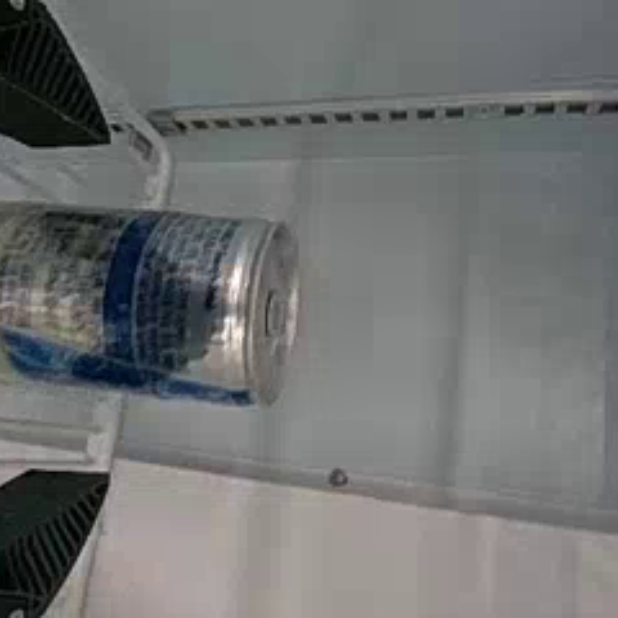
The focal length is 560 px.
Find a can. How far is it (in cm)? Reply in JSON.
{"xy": [135, 302], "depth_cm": 13.6}
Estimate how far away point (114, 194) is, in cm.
34.5
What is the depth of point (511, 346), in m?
0.281
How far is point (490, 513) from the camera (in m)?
0.253
